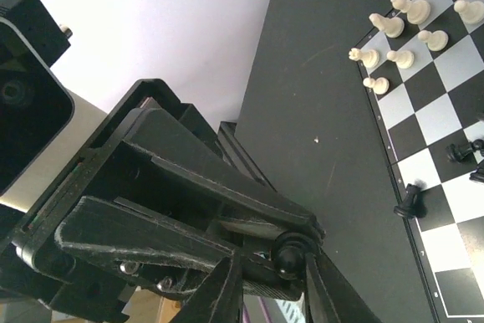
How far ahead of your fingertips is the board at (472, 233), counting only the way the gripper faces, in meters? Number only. 0.117
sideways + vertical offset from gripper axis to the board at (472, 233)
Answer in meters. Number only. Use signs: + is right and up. [+0.145, -0.080]
